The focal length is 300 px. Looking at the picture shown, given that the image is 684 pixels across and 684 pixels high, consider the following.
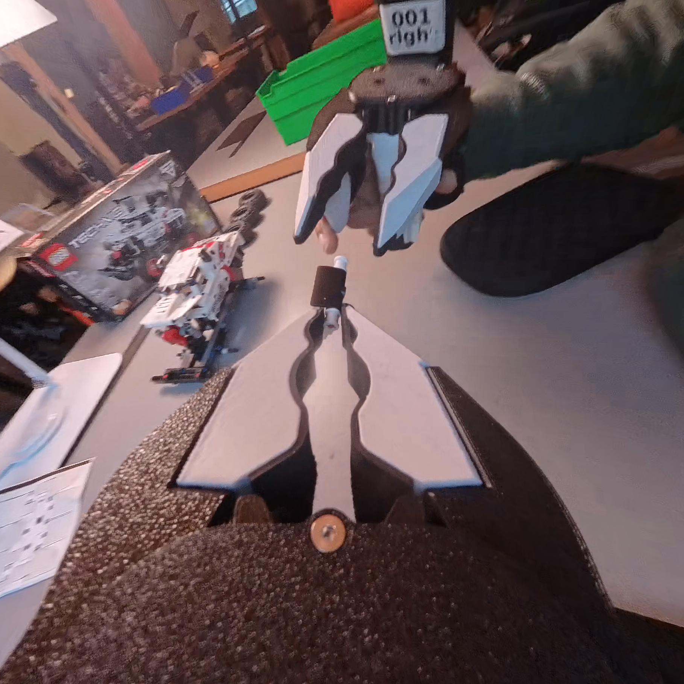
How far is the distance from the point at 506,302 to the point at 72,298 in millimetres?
613

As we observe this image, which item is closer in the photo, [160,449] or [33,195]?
[160,449]

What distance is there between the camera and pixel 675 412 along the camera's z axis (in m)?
0.181

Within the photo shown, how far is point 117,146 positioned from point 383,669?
195.14 inches

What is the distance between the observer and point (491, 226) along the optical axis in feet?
0.992

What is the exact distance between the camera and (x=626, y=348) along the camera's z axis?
0.212 meters

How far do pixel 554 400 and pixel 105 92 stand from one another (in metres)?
2.518

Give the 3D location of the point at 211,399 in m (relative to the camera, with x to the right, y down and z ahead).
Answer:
(-0.036, 0.016, 0.084)

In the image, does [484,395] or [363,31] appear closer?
[484,395]

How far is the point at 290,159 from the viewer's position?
1.994 ft

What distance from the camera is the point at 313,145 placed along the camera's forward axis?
19.2 centimetres

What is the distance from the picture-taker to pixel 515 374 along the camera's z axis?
227 millimetres

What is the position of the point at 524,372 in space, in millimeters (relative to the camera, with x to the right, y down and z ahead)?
(134, 23, 225)

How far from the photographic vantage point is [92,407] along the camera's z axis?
37.9cm

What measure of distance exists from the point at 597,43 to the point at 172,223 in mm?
571

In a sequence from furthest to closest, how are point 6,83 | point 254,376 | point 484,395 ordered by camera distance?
point 6,83 > point 484,395 > point 254,376

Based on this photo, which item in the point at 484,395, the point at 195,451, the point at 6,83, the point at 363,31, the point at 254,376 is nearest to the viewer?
the point at 195,451

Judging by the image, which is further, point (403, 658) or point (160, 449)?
point (160, 449)

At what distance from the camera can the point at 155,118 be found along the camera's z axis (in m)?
2.520

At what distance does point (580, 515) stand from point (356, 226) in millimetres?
246

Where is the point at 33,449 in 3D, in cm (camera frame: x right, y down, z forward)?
(-37.6, 13.0, 36.2)

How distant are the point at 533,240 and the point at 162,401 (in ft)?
1.366

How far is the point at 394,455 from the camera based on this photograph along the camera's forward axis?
7.0cm
